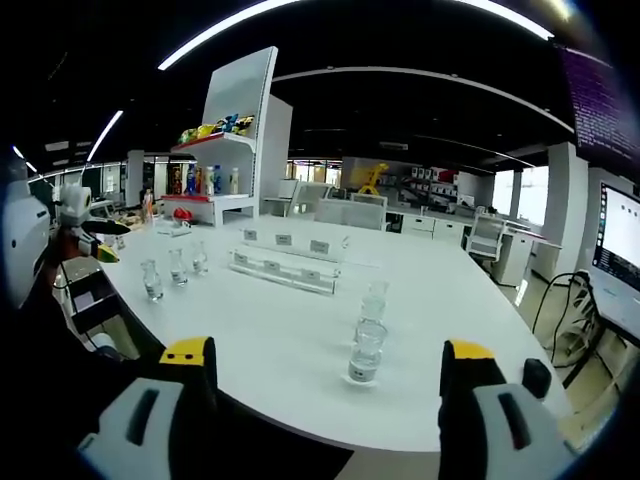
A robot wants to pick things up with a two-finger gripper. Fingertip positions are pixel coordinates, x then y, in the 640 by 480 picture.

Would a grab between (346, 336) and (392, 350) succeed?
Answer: Yes

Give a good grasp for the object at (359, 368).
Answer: [[346, 342], [389, 351]]

